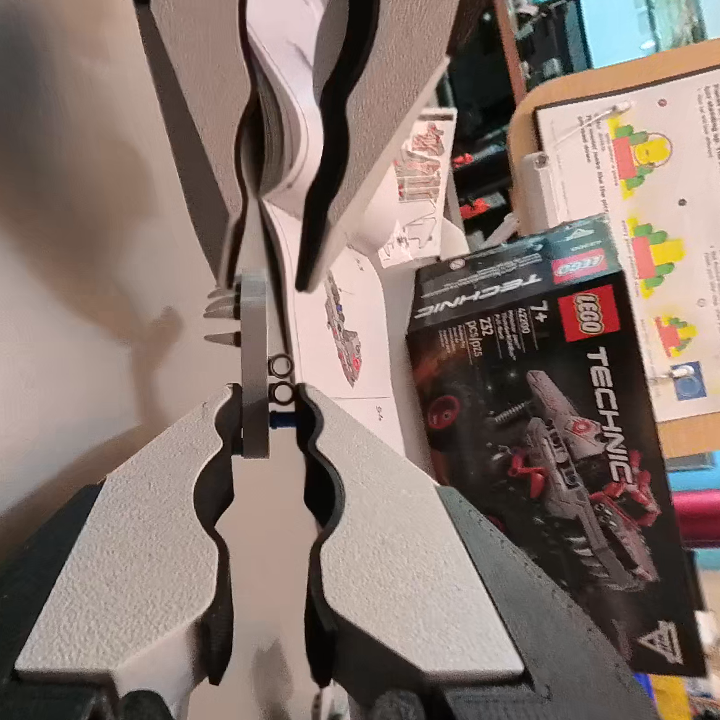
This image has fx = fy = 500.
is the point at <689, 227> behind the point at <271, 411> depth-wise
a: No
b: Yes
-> b
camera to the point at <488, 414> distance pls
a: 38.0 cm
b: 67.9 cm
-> a
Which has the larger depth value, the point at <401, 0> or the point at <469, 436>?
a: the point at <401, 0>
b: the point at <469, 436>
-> b
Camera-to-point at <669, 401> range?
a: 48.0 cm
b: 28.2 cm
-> a
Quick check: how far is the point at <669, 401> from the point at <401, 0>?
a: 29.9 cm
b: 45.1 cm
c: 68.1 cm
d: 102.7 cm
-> b
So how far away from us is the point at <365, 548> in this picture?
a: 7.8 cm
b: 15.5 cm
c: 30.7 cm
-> a
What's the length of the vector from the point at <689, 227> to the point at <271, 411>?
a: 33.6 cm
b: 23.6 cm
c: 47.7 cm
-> c
